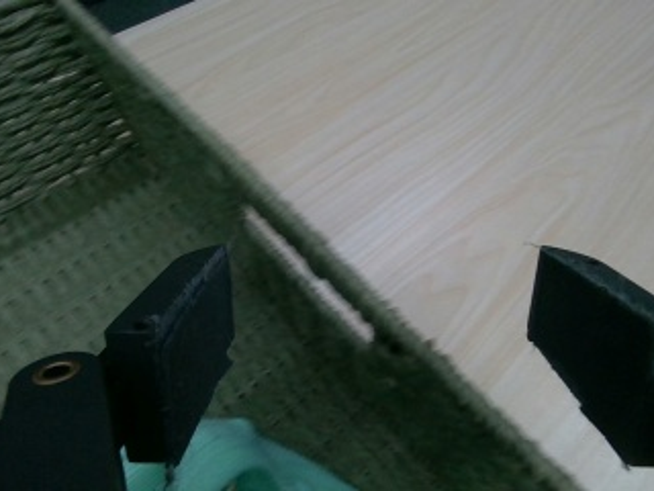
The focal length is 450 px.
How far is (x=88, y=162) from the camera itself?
0.998 ft

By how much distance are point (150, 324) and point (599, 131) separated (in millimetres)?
383

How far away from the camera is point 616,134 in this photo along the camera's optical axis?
0.345m

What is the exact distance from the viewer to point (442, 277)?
0.275 m

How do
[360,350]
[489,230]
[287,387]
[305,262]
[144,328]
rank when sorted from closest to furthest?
[144,328]
[305,262]
[360,350]
[287,387]
[489,230]

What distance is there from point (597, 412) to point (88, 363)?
0.087 m

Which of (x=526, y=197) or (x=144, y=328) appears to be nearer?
(x=144, y=328)

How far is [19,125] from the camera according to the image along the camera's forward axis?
0.259 metres

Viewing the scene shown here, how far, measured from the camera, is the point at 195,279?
0.085 metres

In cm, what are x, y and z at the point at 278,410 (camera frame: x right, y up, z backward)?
(-2.5, -8.5, -23.1)

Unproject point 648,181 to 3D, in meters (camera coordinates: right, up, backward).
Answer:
(0.241, 0.048, -0.321)

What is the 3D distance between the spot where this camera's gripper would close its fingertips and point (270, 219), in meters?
0.063

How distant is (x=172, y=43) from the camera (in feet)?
1.277

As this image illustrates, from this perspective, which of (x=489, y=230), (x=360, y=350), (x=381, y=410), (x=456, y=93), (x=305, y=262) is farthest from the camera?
(x=456, y=93)

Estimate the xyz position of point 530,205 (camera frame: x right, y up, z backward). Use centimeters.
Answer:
(14.3, 2.8, -30.5)

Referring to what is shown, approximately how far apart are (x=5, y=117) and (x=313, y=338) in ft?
0.690

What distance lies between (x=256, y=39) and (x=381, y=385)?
0.329 meters

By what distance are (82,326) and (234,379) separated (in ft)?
0.302

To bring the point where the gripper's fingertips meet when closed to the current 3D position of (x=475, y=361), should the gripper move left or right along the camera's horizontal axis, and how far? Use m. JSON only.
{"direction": "right", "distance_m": 0.070}

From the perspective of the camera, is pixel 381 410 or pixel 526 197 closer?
pixel 381 410

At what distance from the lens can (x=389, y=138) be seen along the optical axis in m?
0.336

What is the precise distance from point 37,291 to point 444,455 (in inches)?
9.43

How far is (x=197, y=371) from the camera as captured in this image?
0.271ft

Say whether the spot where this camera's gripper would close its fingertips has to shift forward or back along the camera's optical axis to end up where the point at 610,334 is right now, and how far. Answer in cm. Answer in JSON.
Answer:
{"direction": "back", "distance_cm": 3.7}

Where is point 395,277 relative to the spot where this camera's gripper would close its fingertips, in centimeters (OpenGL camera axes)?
(2.9, -1.2, -16.2)

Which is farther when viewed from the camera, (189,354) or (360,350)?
(360,350)

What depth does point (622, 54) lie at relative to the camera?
40.0 cm
